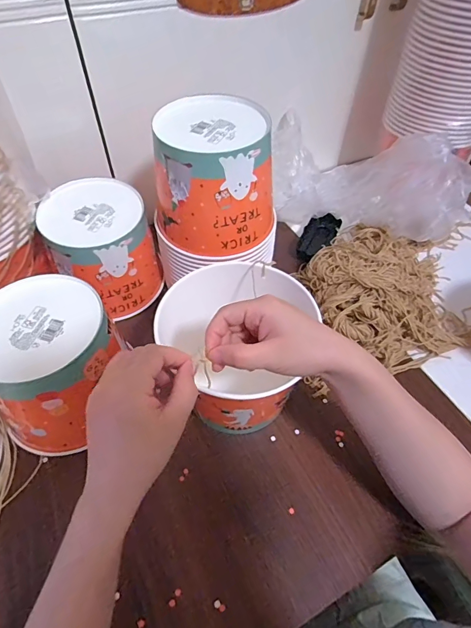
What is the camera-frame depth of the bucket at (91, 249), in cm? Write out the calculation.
Opposite edges: (71, 181), (138, 314)
Physical span across the view ~ 20.6 cm
Span in the image = sqrt((138 - 71)**2 + (314 - 181)**2) = 149 px
Focal length ~ 380 px
Distance from the camera = focal length * physical span / span in the image = 380 * 20.6 / 149 = 52.5 cm
